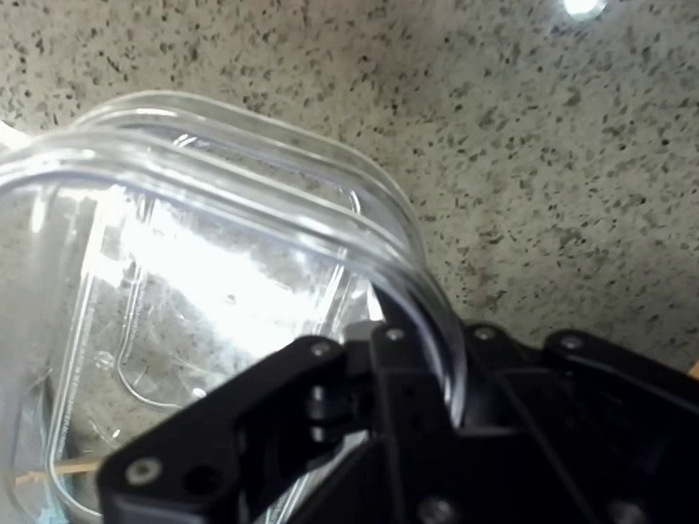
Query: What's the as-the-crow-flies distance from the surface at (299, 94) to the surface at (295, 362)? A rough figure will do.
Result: 0.15 m
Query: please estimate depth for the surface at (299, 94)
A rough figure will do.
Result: 0.23 m
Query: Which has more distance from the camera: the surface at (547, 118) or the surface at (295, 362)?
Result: the surface at (547, 118)
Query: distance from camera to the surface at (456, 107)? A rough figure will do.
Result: 0.23 m
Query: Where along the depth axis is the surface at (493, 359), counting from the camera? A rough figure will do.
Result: 0.12 m
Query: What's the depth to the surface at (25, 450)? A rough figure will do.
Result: 0.28 m
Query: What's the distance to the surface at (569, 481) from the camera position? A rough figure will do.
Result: 0.08 m
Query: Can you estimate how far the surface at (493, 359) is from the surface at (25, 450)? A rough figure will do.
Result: 0.28 m
